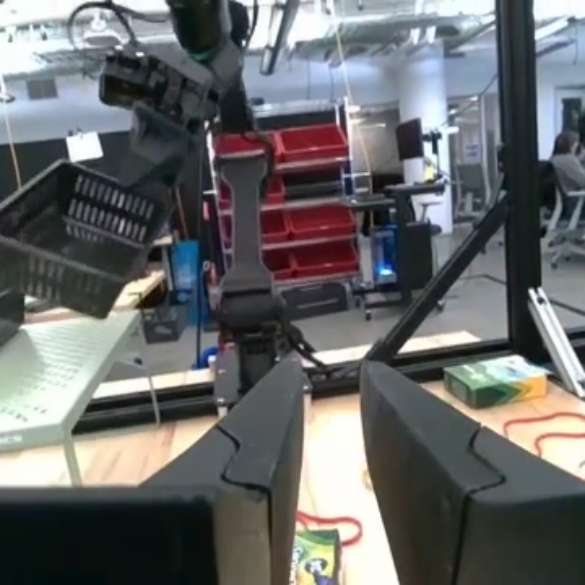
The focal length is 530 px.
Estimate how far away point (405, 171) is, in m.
4.099
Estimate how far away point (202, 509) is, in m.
0.035
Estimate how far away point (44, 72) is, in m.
4.247
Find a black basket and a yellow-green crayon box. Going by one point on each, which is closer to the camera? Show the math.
Black basket: at (70, 233), depth ≈ 49.4 cm
Yellow-green crayon box: at (493, 382), depth ≈ 61.0 cm
Compare the depths: 49.4 < 61.0
Closer to the camera: black basket
